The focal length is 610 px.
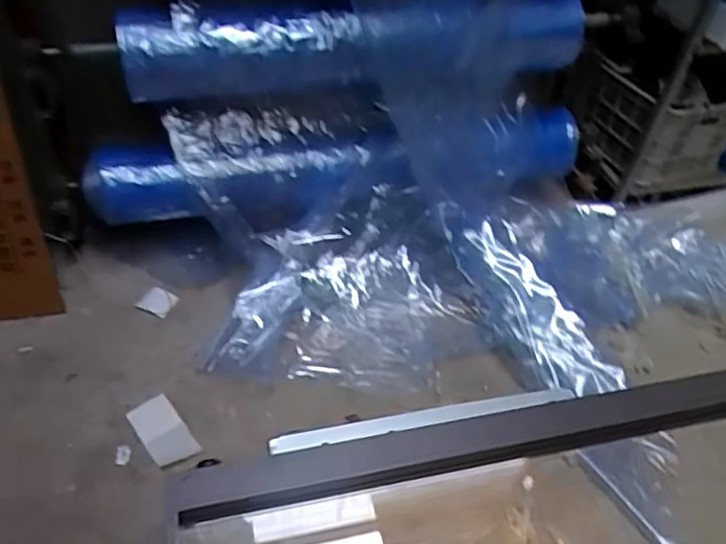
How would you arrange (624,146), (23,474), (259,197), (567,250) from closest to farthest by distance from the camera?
(23,474)
(259,197)
(567,250)
(624,146)

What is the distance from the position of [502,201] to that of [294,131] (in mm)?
719

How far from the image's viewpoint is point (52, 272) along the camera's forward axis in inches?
62.22

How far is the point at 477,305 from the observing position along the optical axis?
1817 millimetres

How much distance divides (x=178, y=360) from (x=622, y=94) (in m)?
1.662

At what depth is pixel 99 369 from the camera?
1.597 m

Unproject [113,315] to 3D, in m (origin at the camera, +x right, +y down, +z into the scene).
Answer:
(-0.708, 0.123, 1.711)

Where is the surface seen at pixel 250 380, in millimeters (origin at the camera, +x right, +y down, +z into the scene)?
(-292, 280, 1588)

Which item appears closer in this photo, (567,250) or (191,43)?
(191,43)

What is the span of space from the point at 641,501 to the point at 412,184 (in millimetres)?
1017

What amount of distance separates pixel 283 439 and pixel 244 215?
4.320 feet

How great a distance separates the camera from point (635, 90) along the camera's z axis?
2.032 m

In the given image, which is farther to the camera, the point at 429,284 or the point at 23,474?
the point at 429,284

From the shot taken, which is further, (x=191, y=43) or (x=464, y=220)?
(x=464, y=220)

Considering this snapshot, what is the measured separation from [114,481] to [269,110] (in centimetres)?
104.1

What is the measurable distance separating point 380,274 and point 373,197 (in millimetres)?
237

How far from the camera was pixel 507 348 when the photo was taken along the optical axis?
1760mm

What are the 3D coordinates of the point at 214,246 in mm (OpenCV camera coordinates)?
(-455, -79, 1847)

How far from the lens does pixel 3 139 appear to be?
1368mm

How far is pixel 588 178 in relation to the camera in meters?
2.226

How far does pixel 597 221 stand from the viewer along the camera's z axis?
78.29 inches

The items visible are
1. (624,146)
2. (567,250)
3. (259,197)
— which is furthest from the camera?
(624,146)

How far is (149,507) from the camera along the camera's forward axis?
135.4 centimetres
